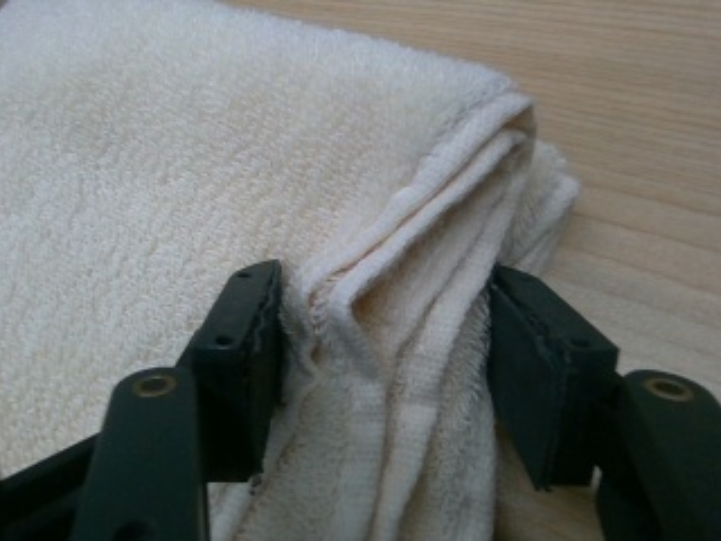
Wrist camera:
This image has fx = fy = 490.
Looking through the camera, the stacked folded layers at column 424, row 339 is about 8.4 centimeters away.
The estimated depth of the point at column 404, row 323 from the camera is 8.4 centimeters.
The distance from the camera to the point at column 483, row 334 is 8.8 centimeters.
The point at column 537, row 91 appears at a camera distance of 13.8 centimeters.
